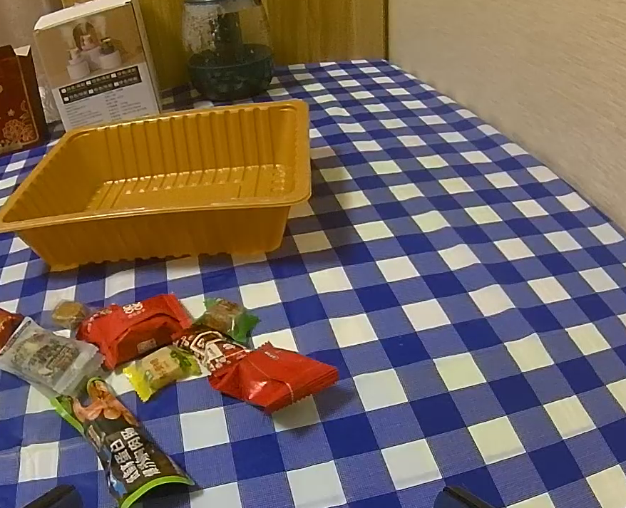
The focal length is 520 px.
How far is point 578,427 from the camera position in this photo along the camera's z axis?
28.8 cm

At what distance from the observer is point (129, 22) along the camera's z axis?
0.614 meters

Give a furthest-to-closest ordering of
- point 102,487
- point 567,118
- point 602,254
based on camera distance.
point 567,118, point 602,254, point 102,487

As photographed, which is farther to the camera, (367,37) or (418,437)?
(367,37)

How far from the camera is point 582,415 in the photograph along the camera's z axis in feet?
0.967

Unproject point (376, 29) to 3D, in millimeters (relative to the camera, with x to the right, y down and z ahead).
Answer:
(115, -394, 869)

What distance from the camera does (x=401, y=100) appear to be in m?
0.727

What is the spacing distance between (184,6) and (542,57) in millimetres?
464

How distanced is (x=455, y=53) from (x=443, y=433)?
1.878 feet

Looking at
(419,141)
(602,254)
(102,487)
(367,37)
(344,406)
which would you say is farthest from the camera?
(367,37)

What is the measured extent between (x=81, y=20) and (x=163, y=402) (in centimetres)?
52.3

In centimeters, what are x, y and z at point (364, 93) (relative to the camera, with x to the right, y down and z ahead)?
(7.7, -23.4, 74.9)

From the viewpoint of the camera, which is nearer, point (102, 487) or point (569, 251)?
point (102, 487)

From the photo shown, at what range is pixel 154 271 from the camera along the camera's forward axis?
43.1cm

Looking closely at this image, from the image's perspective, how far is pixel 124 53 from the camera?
0.635 metres

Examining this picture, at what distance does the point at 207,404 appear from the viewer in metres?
0.315

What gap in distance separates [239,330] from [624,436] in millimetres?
265

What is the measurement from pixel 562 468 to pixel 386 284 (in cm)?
19.1

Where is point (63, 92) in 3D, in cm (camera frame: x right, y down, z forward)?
(-32.2, -23.1, 64.0)

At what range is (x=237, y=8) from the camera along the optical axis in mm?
674

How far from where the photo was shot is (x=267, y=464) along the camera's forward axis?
278 mm

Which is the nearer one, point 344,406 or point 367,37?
point 344,406

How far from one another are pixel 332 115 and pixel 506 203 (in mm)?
277
